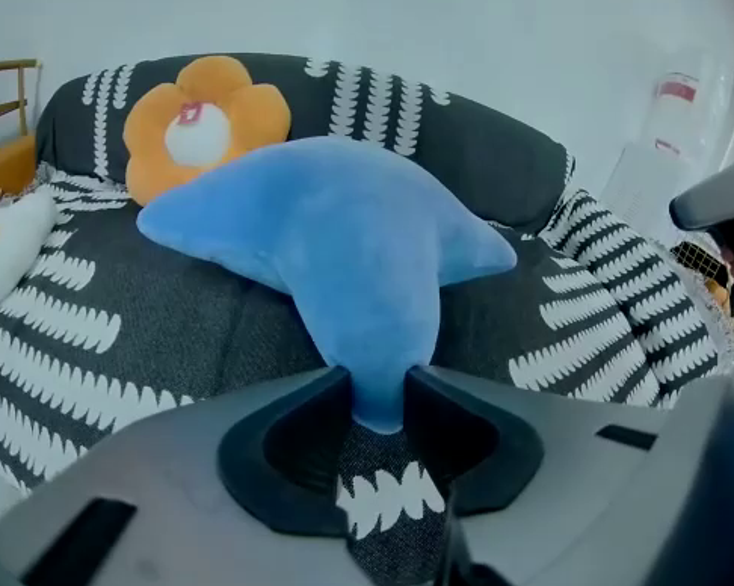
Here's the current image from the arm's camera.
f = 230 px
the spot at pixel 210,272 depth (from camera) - 24.4 cm
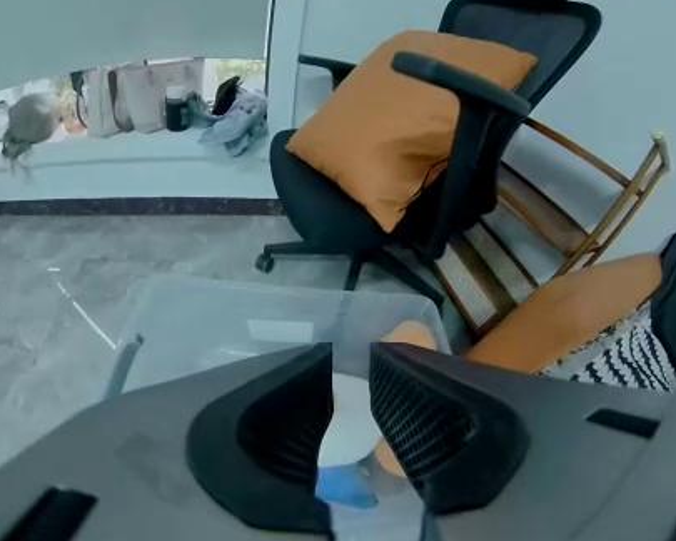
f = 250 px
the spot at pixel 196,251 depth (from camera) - 90.5 cm
